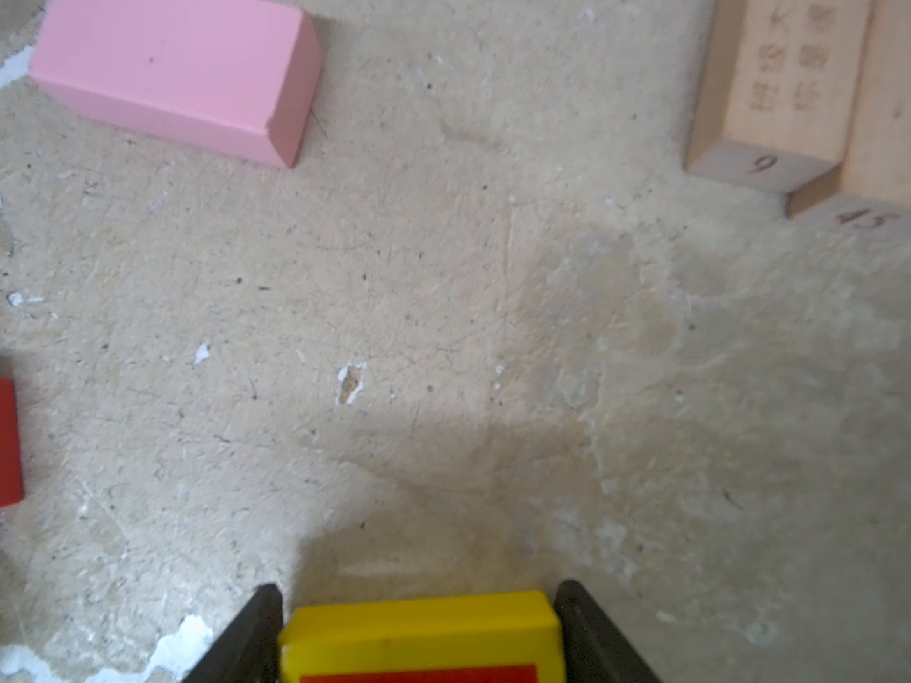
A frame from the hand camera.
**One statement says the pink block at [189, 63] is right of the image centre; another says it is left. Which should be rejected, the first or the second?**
the first

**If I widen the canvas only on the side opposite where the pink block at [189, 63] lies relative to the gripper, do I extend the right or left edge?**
right

